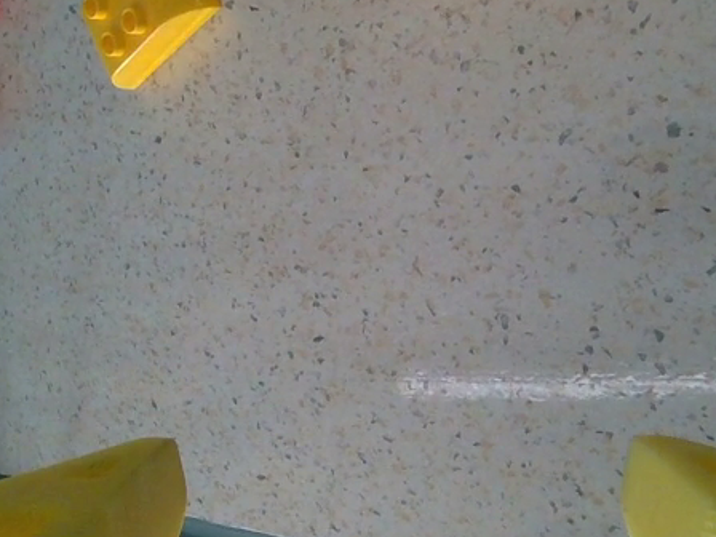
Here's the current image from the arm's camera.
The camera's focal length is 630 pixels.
The offset in depth of pixel [470, 529] relative to the table located at [566, 165] is 5.7cm.
When pixel [392, 328] and pixel [232, 320] are compared by distance to the camera, the closer is pixel [392, 328].
From where the picture was taken, pixel [290, 339] is about 25.8cm away.
